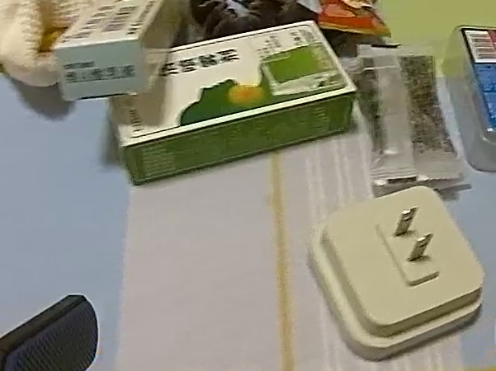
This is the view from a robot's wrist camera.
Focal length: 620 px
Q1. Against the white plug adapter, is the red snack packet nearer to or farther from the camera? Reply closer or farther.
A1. farther

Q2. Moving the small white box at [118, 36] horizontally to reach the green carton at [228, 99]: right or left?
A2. right

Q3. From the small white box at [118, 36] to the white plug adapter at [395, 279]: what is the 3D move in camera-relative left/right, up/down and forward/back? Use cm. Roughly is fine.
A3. right: 11, down: 10, back: 1

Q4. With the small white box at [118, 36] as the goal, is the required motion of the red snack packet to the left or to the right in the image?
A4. left

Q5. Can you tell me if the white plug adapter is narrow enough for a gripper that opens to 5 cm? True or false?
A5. false

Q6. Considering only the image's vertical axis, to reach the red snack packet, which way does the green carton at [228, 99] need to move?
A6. up

